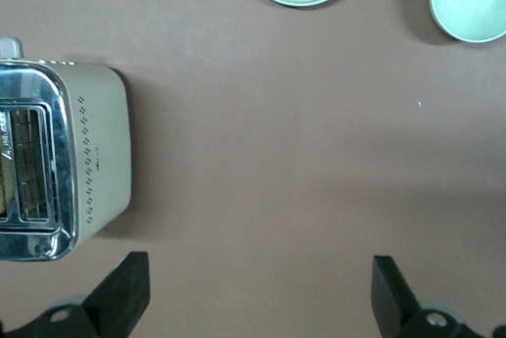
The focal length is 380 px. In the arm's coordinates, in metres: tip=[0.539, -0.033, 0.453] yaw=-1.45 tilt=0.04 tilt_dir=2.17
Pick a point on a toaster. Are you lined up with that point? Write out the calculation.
Toaster: pixel (59, 114)
Spot straight below the gripper: (289, 140)
Error right in the image ≈ -0.269 m
Error up in the image ≈ 0.058 m
Image right, in the arm's axes = (cos(yaw), sin(yaw)) = (cos(-1.45), sin(-1.45)) = (0.121, -0.993)
Image up, in the arm's axes = (-sin(yaw), cos(yaw)) = (0.993, 0.121)
Move = error right × image right + error up × image up = -0.269 × (0.121, -0.993) + 0.058 × (0.993, 0.121) = (0.025, 0.274) m
Goal = tip + move = (0.539, -0.033) + (0.025, 0.274) = (0.564, 0.241) m
Length of the move = √(0.025² + 0.274²) = 0.275 m
Lined up (within 0.02 m)? 0.275 ≥ 0.02, so no
